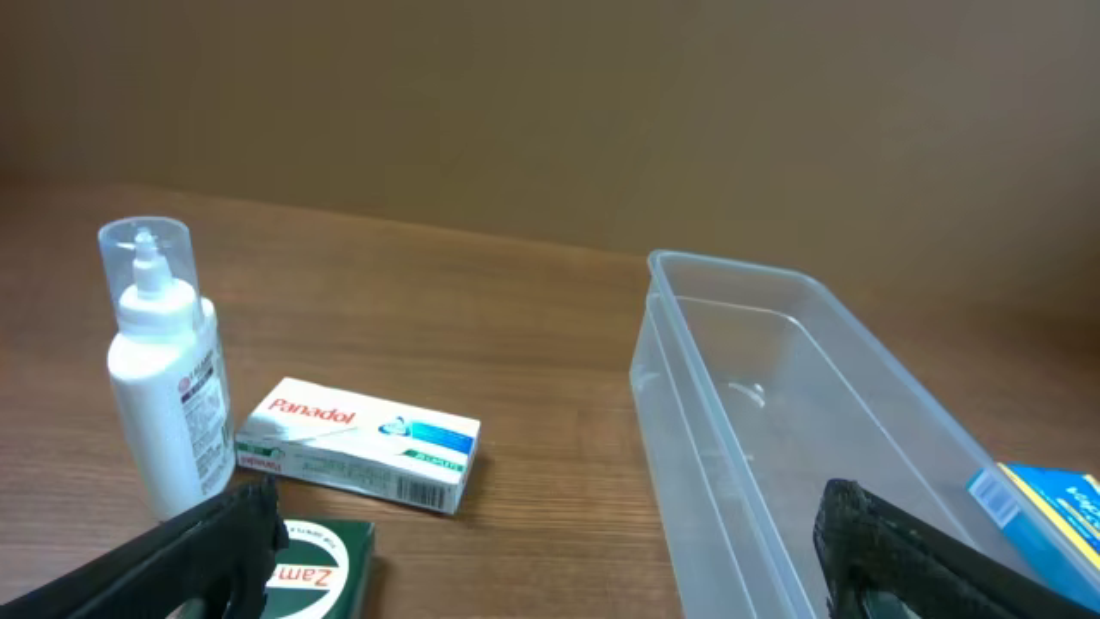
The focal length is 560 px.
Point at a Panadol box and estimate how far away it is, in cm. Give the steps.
Location: (380, 447)
Edge pixels: (247, 418), (469, 468)
Span in the image = √((469 - 247)² + (468 - 418)²) = 228 px
True span ≈ 11.9 cm
Depth = focal length × true span / span in the image = 560 × 11.9 / 228 = 29.2 cm
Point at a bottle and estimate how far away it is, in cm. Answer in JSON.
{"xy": [165, 367], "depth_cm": 22.2}
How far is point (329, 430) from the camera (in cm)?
29.1
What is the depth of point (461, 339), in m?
0.43
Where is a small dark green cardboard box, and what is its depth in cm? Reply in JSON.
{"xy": [322, 569], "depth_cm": 22.7}
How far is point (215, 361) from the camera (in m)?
0.25
